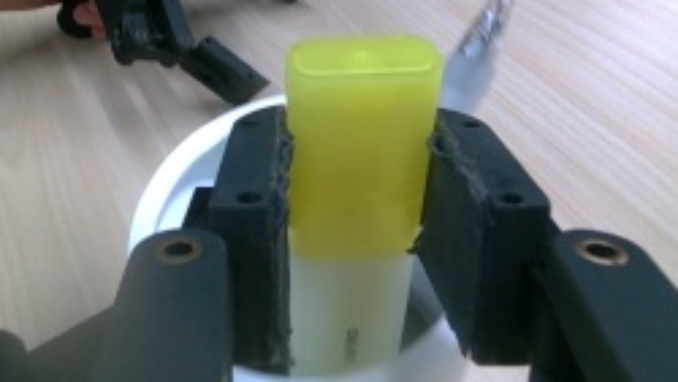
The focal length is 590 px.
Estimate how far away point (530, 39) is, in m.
0.323
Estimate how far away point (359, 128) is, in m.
0.093
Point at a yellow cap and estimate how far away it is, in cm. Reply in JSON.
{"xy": [364, 79], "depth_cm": 9.1}
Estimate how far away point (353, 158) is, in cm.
9.5
